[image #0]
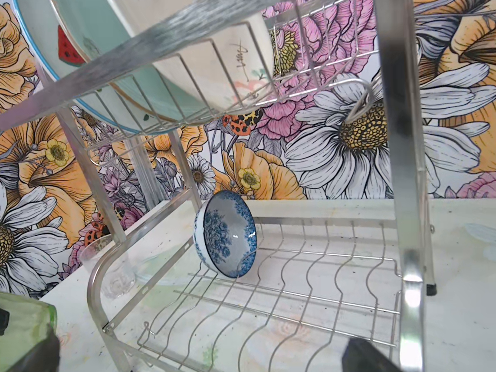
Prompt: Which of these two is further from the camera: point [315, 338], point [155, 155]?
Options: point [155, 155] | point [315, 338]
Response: point [155, 155]

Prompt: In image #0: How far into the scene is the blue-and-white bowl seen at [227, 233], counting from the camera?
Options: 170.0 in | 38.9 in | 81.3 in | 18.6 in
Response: 18.6 in

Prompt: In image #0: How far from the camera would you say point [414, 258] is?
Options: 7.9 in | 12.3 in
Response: 7.9 in

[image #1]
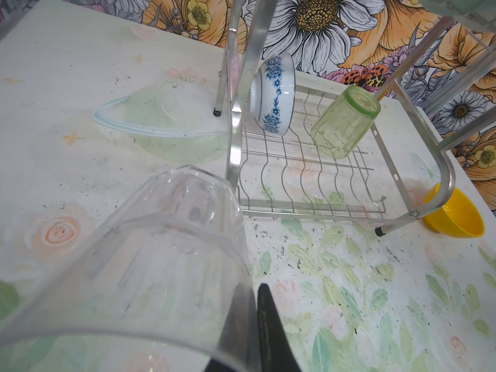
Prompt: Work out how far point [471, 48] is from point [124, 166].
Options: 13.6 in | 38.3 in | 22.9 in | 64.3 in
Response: 38.3 in

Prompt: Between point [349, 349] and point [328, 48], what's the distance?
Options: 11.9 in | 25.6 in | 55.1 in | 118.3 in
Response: 25.6 in

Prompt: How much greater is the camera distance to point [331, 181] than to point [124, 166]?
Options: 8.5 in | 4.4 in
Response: 4.4 in

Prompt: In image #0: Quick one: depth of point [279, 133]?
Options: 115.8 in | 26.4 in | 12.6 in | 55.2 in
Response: 26.4 in

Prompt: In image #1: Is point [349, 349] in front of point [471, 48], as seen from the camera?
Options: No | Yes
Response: Yes

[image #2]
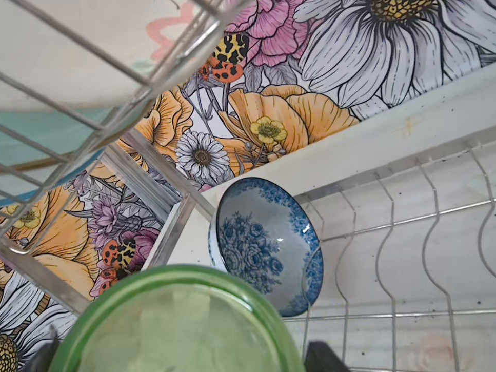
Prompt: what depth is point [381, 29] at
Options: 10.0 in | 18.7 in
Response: 18.7 in

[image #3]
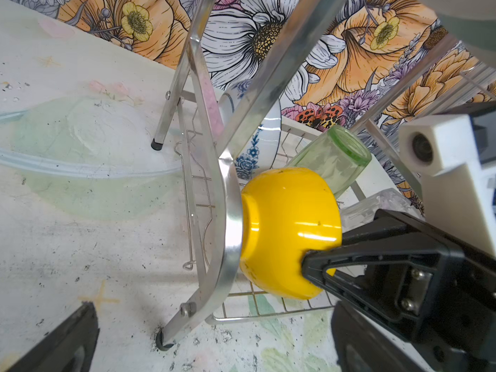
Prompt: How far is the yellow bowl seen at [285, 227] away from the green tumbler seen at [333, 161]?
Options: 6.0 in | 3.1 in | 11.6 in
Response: 6.0 in

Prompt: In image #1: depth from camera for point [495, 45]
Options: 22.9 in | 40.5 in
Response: 22.9 in

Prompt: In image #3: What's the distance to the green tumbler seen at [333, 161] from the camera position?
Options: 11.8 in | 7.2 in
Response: 11.8 in

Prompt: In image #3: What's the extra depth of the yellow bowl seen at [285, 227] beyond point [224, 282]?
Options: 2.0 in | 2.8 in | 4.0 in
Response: 2.0 in

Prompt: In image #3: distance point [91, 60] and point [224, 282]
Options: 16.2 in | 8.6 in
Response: 16.2 in

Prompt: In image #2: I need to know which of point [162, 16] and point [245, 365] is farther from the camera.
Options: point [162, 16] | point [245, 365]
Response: point [162, 16]

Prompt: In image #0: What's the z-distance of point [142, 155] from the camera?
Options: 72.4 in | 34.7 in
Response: 34.7 in

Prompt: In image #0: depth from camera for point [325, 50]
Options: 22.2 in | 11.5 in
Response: 22.2 in

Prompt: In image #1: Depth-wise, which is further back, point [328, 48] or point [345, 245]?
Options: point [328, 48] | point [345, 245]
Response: point [328, 48]

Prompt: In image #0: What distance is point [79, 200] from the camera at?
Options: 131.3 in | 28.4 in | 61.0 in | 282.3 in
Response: 28.4 in

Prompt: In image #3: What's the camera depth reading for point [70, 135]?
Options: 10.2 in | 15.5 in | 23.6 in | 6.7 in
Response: 10.2 in

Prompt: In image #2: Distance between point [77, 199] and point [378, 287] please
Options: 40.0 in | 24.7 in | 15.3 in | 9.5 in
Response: 24.7 in

